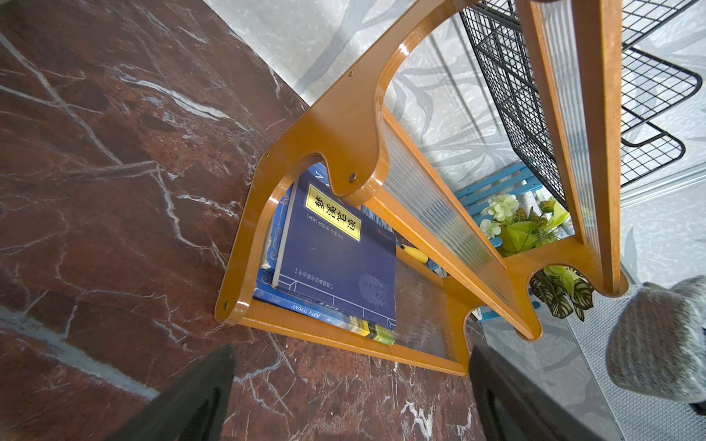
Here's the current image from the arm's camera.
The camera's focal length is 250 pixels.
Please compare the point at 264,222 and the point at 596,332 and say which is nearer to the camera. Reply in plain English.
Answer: It's the point at 264,222.
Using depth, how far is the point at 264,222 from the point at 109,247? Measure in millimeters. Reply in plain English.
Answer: 105 mm or so.
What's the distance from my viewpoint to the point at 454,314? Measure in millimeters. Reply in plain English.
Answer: Looks like 537 mm.
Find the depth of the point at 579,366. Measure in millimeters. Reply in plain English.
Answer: About 644 mm.
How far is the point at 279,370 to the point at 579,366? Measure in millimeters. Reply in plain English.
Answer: About 813 mm.
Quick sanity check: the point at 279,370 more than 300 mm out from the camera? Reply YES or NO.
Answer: NO.
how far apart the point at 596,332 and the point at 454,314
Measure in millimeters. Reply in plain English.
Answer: Looks like 434 mm.
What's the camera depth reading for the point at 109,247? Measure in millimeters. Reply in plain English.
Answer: About 171 mm.
